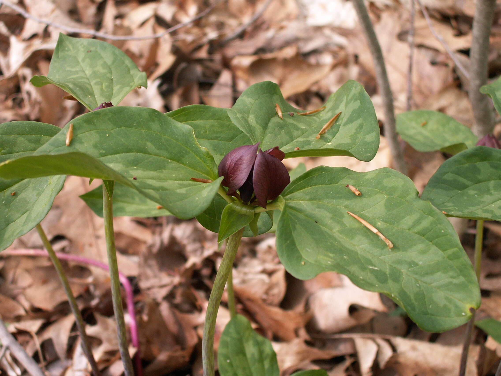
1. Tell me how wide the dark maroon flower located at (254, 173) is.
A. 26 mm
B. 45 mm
A.
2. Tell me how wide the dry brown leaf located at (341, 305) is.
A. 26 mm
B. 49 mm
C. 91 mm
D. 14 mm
B.
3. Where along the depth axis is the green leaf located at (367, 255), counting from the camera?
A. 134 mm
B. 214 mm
B.
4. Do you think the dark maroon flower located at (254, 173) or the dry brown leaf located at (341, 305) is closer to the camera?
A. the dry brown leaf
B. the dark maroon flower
B.
